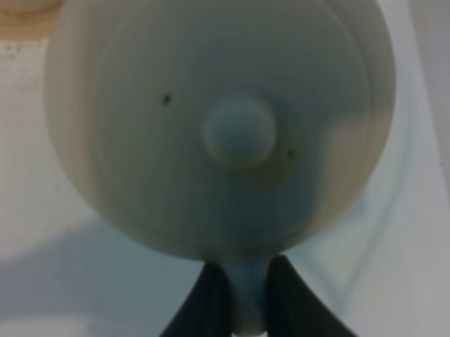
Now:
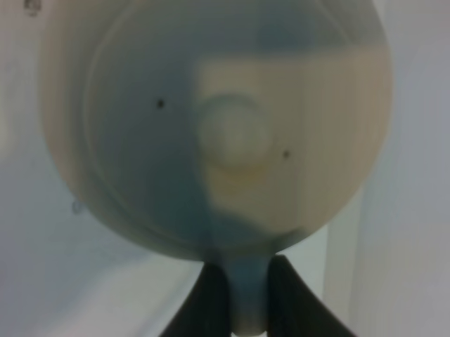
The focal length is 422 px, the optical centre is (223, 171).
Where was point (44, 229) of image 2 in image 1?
[135, 270]
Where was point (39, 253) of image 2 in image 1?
[136, 292]
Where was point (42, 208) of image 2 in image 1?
[128, 250]
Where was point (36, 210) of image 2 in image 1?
[124, 253]
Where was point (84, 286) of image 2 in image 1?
hidden
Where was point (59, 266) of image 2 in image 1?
[157, 302]
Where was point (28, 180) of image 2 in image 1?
[110, 228]
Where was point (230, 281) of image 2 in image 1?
on the gripper
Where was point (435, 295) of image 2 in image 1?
out of view
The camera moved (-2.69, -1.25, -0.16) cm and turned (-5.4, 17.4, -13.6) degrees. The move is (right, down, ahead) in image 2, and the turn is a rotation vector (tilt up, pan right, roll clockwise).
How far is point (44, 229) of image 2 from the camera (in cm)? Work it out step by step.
In image 1: (135, 270)
Lens distortion: small
With the camera's turn undone = (135, 270) rotated by (5.4, -17.4, 13.6) degrees = (-28, 197)
Disparity in x = -28 - 44 = -72 px
Pixels from centre = -28 - 223 = -251 px
Depth = (focal length * move right - pixels from centre * move ahead) / disparity = (422 * (-2.69) - (-251) * (-0.16)) / (-72) = (-1135.18 - 40.16) / (-72) = -1175.34 / (-72) = 16.3 cm
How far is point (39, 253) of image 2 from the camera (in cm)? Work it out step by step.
In image 1: (136, 292)
Lens distortion: small
With the camera's turn undone = (136, 292) rotated by (5.4, -17.4, 13.6) degrees = (-32, 220)
Disparity in x = -32 - 39 = -71 px
Pixels from centre = -32 - 223 = -255 px
Depth = (focal length * move right - pixels from centre * move ahead) / disparity = (422 * (-2.69) - (-255) * (-0.16)) / (-71) = (-1135.18 - 40.8) / (-71) = -1175.98 / (-71) = 16.6 cm
